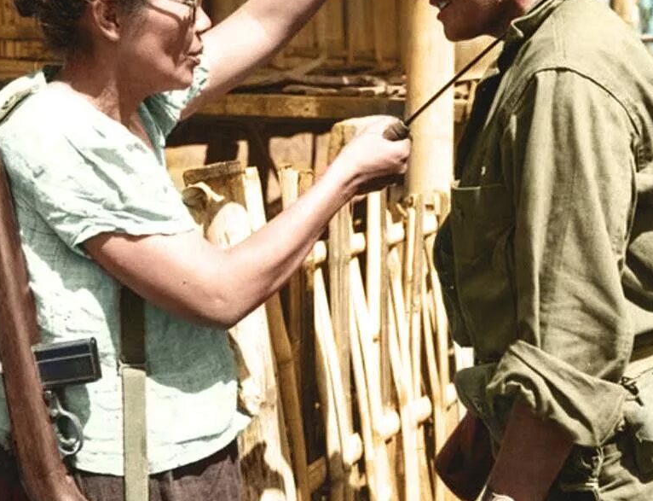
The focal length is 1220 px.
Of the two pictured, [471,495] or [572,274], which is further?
[471,495]

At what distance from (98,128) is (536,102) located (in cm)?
77

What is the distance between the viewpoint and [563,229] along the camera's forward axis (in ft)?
6.65

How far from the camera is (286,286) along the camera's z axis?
3.86 m

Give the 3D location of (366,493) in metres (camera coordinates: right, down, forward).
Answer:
(0.13, 0.76, 3.86)

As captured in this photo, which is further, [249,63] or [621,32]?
[249,63]

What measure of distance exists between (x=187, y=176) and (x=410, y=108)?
2004mm

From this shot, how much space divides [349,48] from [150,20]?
6211 millimetres

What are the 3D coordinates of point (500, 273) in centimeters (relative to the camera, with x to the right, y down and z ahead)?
(31, 4, 221)

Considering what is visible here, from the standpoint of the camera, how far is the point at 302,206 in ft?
7.60

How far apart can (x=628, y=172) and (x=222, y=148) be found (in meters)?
6.57

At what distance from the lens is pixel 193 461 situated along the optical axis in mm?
2326

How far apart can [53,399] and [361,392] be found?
5.46ft

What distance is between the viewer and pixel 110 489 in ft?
7.41

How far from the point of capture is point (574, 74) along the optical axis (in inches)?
80.6

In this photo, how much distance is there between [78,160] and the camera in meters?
2.14

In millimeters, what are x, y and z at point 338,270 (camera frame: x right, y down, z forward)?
(37, 59, 3710)

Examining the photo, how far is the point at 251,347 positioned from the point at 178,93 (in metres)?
0.80

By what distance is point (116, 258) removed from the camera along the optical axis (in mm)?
2135

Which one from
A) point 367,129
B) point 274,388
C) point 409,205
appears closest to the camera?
point 367,129

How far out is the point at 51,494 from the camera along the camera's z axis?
85.3 inches

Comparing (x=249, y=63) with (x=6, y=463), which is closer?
(x=6, y=463)

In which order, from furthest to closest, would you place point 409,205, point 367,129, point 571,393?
point 409,205, point 367,129, point 571,393
